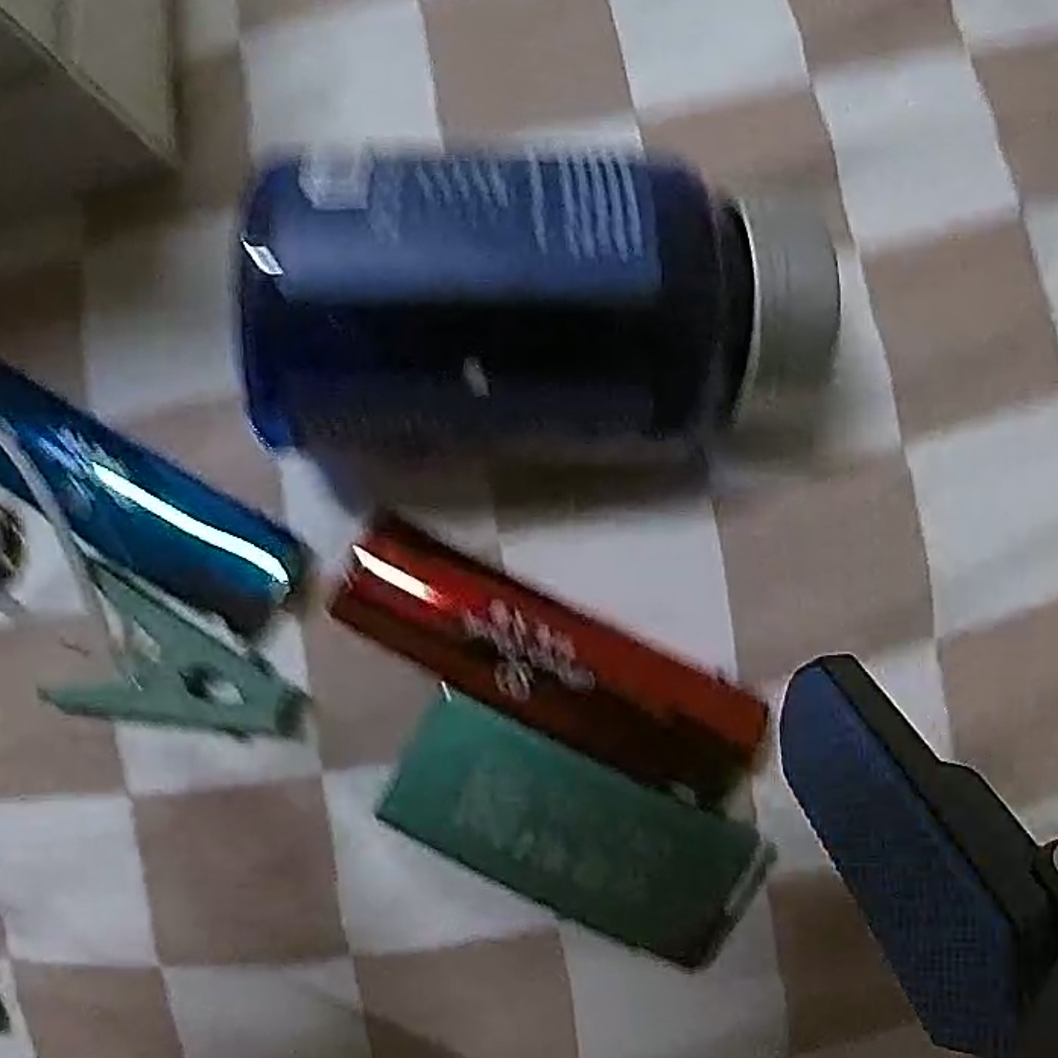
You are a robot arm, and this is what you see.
<question>Would a line sliding down from the top of the photo reach the bottle @ (420, 298) before the red lighter @ (513, 648)?</question>
<answer>yes</answer>
<question>If we cropped this photo down to only its right half, would the green clip @ (199, 681) still be in it?</question>
<answer>no</answer>
<question>Would a small pan to the left move the green clip @ (199, 681) closer to the edge of the picture?</question>
<answer>no</answer>
